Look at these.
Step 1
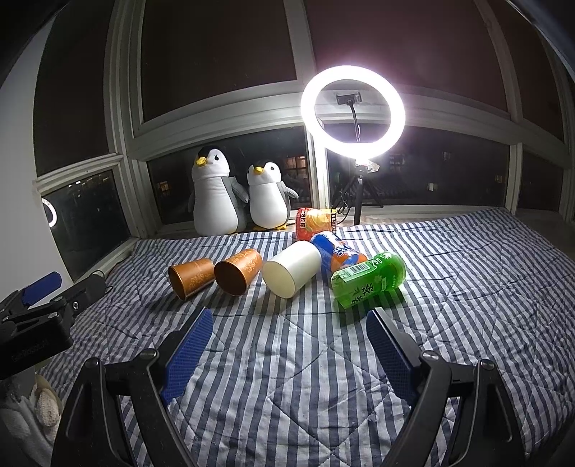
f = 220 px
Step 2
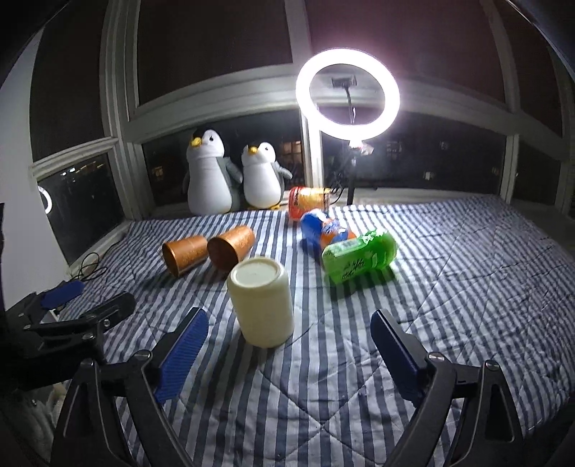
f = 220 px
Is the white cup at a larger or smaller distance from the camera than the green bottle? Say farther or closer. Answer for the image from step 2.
closer
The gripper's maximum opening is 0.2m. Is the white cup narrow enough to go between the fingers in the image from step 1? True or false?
true
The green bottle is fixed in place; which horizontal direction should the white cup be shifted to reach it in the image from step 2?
right
